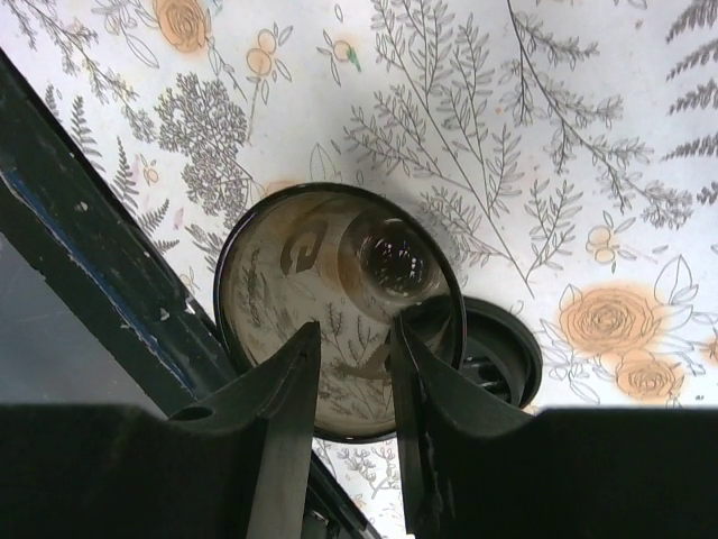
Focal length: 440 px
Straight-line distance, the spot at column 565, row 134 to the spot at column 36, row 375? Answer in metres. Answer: 0.516 metres
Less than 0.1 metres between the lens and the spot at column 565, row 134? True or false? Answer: false
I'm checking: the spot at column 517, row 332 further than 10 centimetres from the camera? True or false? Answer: true
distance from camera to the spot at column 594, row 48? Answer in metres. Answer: 0.163 metres
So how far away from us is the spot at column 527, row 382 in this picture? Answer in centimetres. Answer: 24.0 centimetres
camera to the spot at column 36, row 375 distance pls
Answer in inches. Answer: 17.4 inches
